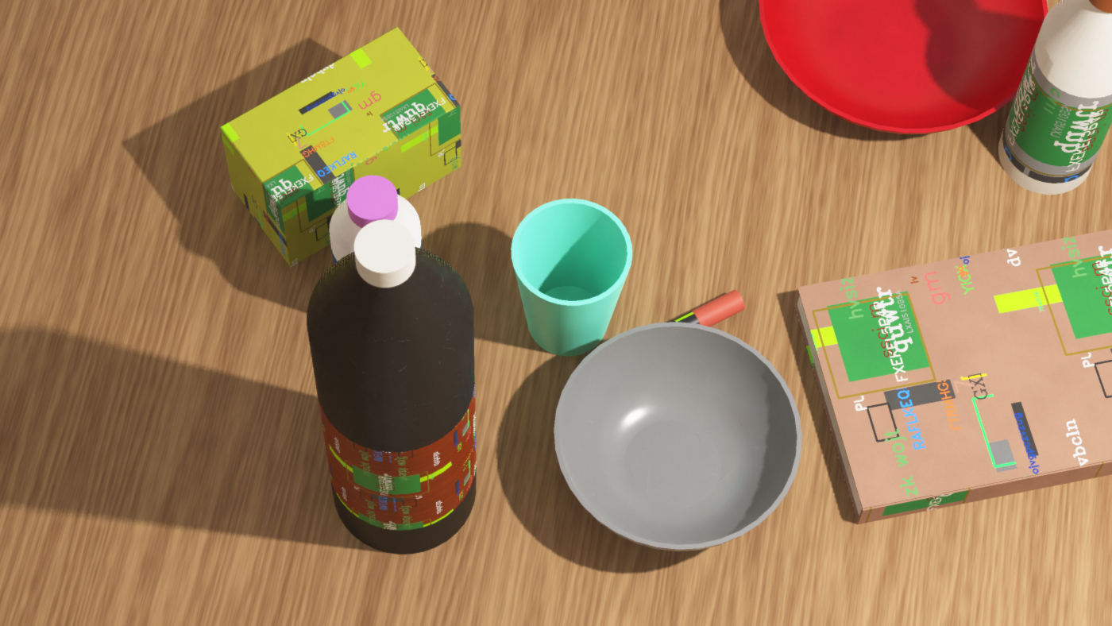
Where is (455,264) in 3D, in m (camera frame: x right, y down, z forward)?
(-0.064, -0.031, 1.535)

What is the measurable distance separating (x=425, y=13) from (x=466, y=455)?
0.381 metres

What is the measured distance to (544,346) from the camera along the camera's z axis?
1504 millimetres

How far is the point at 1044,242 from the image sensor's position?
5.004ft

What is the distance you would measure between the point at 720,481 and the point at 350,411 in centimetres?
29.1

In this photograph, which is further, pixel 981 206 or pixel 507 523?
pixel 981 206

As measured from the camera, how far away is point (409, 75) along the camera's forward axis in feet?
4.944

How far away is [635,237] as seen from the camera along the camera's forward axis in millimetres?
1547

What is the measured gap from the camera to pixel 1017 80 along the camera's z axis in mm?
1567

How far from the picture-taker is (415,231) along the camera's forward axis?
4.719ft

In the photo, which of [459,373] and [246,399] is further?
[246,399]

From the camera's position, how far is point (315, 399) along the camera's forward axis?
4.887ft

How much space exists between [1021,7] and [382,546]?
56.4 cm

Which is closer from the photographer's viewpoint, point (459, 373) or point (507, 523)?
point (459, 373)

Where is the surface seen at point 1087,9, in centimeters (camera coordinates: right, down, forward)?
(31.6, -18.1, 142.1)

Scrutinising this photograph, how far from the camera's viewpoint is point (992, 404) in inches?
58.00

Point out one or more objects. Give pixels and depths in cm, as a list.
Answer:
- bottle (395, 390): 123.7 cm
- box (341, 141): 148.4 cm

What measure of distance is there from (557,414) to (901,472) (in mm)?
213
